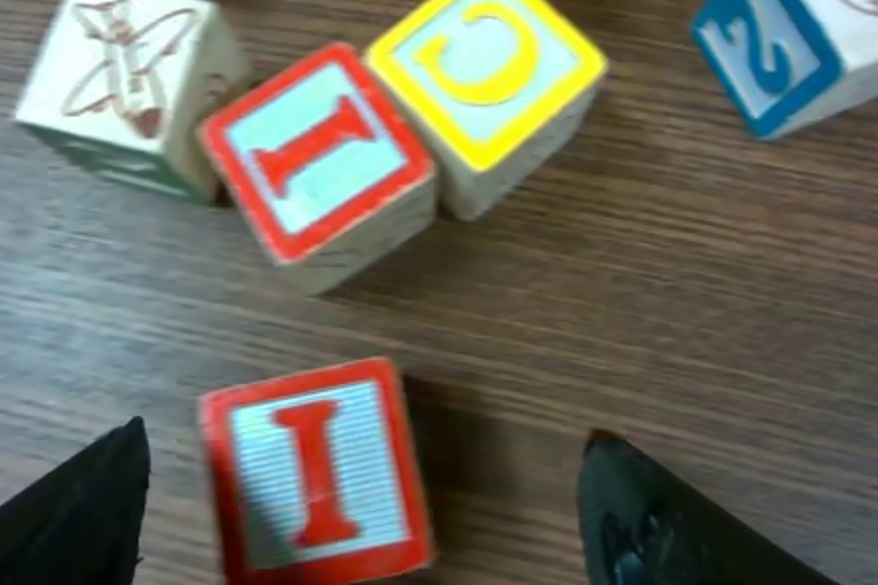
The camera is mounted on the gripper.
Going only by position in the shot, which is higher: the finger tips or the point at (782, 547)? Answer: The finger tips.
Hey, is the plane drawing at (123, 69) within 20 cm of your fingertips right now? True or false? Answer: True.
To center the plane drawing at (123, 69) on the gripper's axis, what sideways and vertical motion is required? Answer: Left: 4.2 cm / up: 4.8 cm.
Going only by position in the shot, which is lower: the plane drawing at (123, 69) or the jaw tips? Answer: The jaw tips.
